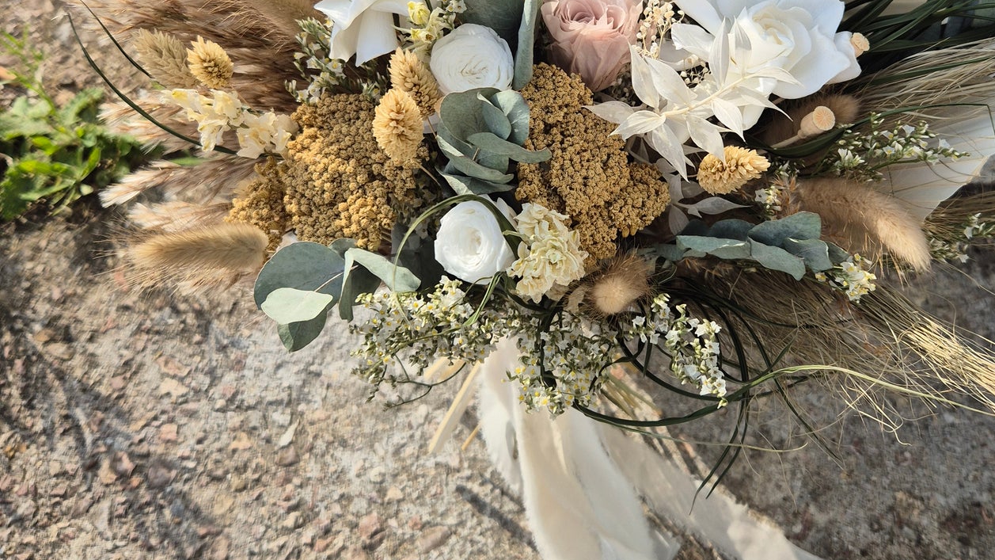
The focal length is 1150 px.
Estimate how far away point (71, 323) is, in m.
0.829
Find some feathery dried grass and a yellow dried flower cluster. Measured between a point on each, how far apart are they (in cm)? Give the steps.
Feathery dried grass: at (885, 350), depth ≈ 54.8 cm
Yellow dried flower cluster: at (586, 166), depth ≈ 48.7 cm
Difference across the image ≈ 16.8 cm
Depth difference = 54.8 − 48.7 = 6.1 cm
Distance = √(difference across the image² + depth difference²) = √(16.8² + 6.1²) = 17.9 cm
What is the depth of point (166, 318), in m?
0.834
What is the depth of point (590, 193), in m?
0.484
